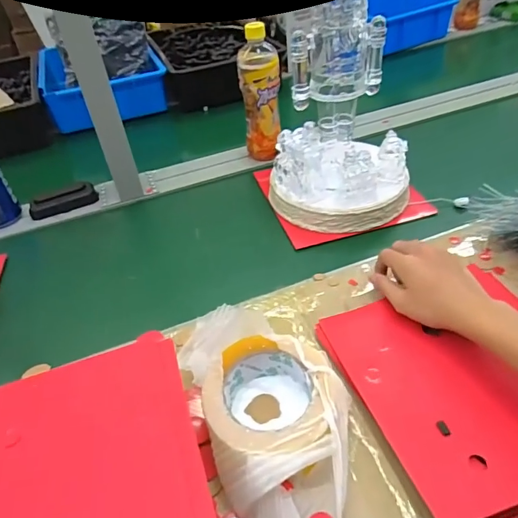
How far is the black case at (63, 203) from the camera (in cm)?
70.6
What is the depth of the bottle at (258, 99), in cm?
70.7
